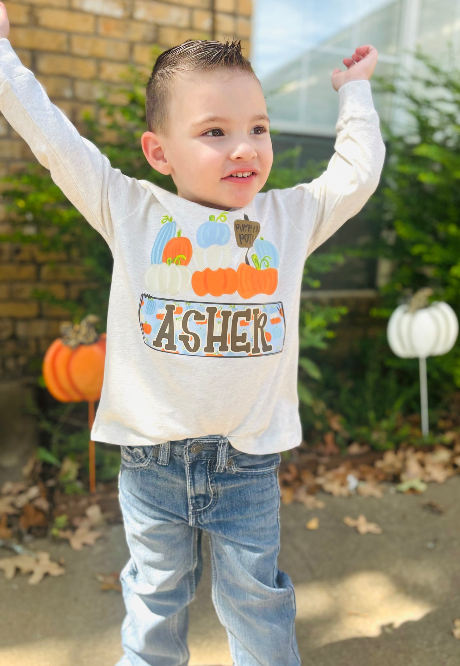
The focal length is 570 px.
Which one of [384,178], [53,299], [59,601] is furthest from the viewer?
[384,178]

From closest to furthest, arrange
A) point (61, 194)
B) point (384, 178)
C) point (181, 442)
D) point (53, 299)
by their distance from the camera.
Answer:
point (181, 442)
point (61, 194)
point (53, 299)
point (384, 178)

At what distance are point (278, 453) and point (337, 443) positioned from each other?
199 centimetres

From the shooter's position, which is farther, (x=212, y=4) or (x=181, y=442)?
(x=212, y=4)

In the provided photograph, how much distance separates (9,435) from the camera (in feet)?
10.6

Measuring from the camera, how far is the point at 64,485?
2.78 metres

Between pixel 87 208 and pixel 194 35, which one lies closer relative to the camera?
pixel 87 208

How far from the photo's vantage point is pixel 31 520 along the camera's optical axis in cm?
250

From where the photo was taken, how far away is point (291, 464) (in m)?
3.12

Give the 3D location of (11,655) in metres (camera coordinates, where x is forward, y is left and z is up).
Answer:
(1.86, 0.72, -1.06)

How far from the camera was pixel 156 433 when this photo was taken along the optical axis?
1371mm

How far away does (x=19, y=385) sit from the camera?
386 cm

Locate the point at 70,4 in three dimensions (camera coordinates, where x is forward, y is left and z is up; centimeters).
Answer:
(353, 100, 206)

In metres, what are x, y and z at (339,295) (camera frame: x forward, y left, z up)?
(4.56, -0.88, 0.30)

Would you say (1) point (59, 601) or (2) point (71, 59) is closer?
(1) point (59, 601)

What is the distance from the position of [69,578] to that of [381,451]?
6.42 feet

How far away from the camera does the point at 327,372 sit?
4071mm

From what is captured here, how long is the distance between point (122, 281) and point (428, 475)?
94.1 inches

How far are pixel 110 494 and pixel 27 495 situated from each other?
15.2 inches

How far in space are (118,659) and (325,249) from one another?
325cm

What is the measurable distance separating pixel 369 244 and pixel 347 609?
276 centimetres

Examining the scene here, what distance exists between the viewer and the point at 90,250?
3.28m

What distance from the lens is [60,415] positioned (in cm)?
344
